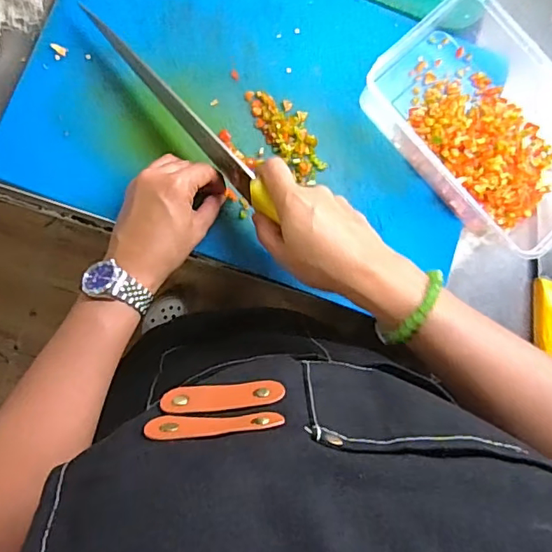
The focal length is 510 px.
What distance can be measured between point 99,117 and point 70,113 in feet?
0.087

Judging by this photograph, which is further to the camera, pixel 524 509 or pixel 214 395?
pixel 214 395

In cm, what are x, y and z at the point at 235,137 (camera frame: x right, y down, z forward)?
(-3.9, -13.4, 47.6)

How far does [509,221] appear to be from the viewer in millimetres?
519

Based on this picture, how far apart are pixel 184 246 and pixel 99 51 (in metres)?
0.212

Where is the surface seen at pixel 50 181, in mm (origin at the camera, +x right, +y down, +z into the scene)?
(-210, -89, 449)

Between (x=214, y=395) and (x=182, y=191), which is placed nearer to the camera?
(x=214, y=395)

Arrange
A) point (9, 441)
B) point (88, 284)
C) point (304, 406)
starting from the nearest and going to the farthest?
point (304, 406) < point (9, 441) < point (88, 284)

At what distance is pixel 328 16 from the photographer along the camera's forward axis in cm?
49.4

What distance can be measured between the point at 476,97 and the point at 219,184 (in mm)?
280

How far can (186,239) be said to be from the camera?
1.326 feet

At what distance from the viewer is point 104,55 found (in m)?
0.446

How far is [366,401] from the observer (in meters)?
0.288

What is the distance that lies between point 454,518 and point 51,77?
0.455 m

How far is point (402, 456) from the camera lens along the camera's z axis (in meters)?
0.221

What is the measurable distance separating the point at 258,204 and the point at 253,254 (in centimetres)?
7.5

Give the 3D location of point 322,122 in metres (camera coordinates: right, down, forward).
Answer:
(0.045, -0.153, 0.495)

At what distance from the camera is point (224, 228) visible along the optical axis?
1.548ft

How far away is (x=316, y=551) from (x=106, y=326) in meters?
0.236

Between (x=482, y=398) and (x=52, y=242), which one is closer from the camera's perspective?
(x=482, y=398)

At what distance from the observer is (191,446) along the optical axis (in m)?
0.226

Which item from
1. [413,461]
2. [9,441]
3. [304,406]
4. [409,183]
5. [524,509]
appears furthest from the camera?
[409,183]

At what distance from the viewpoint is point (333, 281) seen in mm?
364
